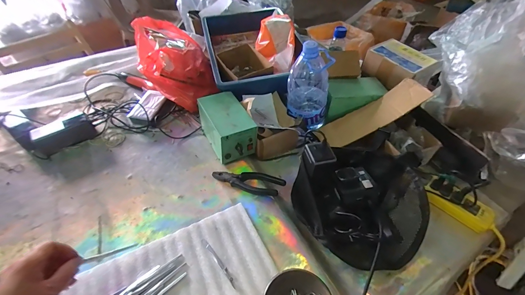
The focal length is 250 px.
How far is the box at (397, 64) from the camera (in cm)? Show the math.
Opposite edges: (366, 52), (428, 81)
Actual size across the line of sight ≈ 19.8 cm
Size in pixels = √((428 - 366)² + (81 - 52)²) = 68 px
Distance from the camera = focal length · actual size / size in pixels = 250 · 19.8 / 68 = 72.8 cm
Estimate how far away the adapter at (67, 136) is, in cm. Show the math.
Opposite edges: (33, 146), (91, 122)
Actual size across the line of sight ≈ 16.2 cm
Size in pixels = √((91 - 33)² + (146 - 122)²) = 63 px
Distance from the camera = focal length · actual size / size in pixels = 250 · 16.2 / 63 = 64.3 cm
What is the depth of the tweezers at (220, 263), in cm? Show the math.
Opposite edges: (202, 239), (235, 287)
Actual size across the line of sight ≈ 10.5 cm
Size in pixels = √((235 - 202)² + (287 - 239)²) = 58 px
Distance from the camera = focal length · actual size / size in pixels = 250 · 10.5 / 58 = 45.3 cm
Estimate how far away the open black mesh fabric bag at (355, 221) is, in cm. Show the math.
Opposite edges: (292, 207), (429, 207)
Actual size across the line of sight ≈ 27.6 cm
Size in pixels = 429 - 292 = 137 px
Distance from the camera = focal length · actual size / size in pixels = 250 · 27.6 / 137 = 50.4 cm
